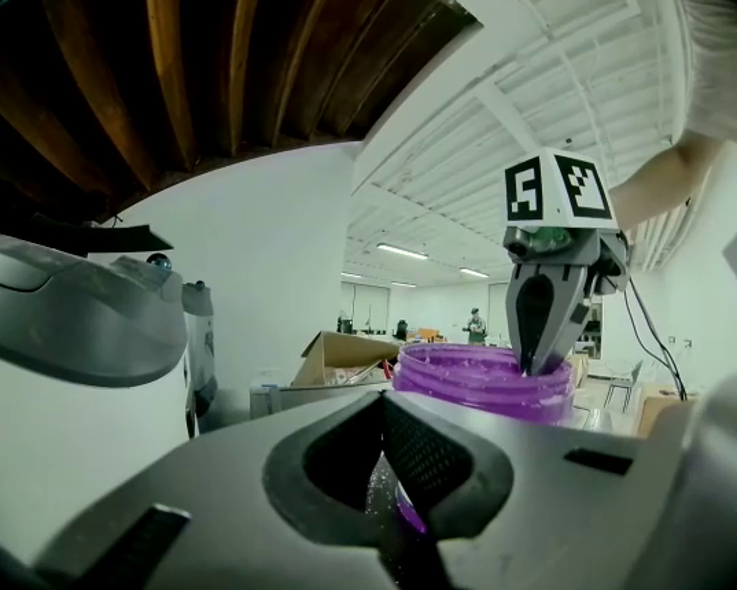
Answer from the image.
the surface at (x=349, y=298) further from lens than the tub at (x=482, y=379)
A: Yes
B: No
A
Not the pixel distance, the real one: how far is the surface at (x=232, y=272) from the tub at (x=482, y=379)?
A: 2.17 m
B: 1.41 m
B
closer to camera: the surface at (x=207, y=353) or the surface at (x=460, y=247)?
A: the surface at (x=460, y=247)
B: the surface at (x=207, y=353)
B
